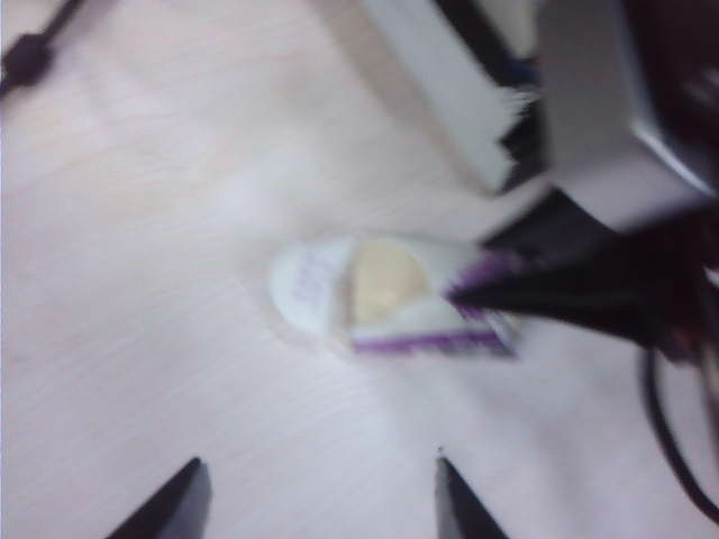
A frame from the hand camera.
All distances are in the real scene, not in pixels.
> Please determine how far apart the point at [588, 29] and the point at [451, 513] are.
9.9 centimeters
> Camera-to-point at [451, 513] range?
8.4 centimeters
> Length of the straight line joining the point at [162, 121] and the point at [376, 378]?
16.1 centimeters
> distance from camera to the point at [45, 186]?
23.2 centimeters
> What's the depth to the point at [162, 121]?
24.9 centimeters
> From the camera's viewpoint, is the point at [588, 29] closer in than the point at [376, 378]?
Yes
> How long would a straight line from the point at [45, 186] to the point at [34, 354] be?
7.6 centimeters
